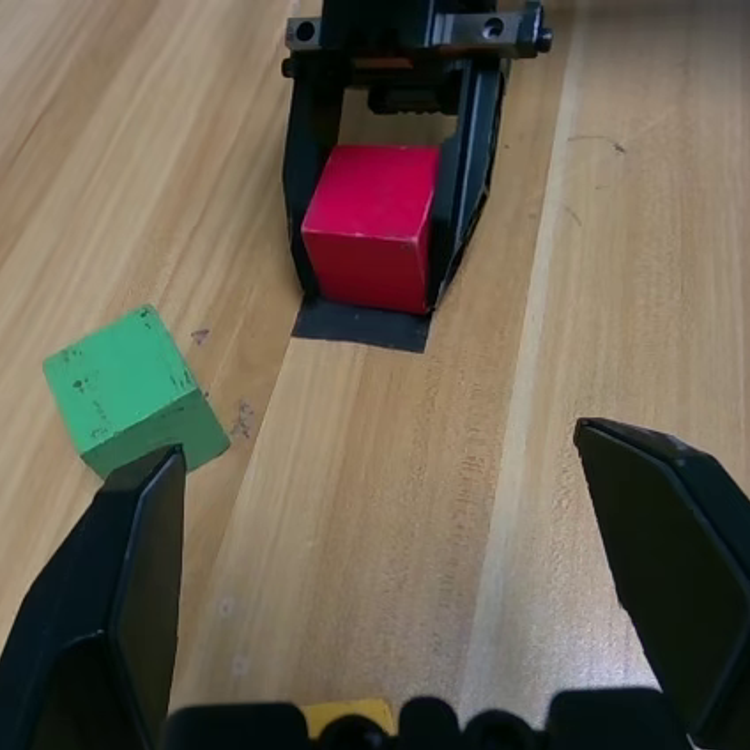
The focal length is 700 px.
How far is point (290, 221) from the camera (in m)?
0.26
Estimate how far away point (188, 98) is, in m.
0.34
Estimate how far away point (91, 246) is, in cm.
30.8
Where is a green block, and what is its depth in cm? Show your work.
Position in the image: (130, 398)
Edges: (73, 439), (192, 374)
Size in pixels = √((192 − 73)² + (439 − 374)²) = 136 px
Actual size ≈ 4.2 cm
Distance from the camera = focal length × actual size / size in pixels = 700 × 4.2 / 136 = 21.6 cm
